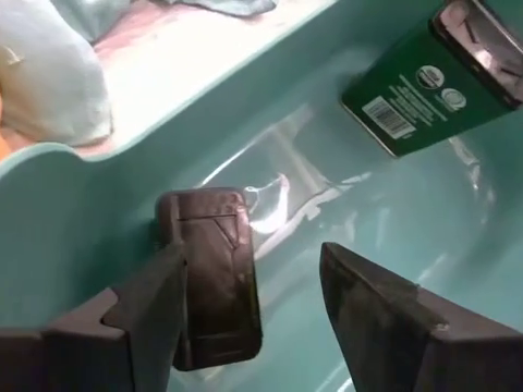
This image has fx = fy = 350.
How much do I need to move up or down, in my own frame, to center the gripper on the green-labelled tin at (458, 74)? A rough figure will do.
Up by 54 mm.

Going 40 mm along the direction the fingers point: short of the green-labelled tin at (458, 74) still? True or false?
True.

Left/right offset of the green-labelled tin at (458, 74) with respect to the end effector? A rough figure will do.
Right by 97 mm.

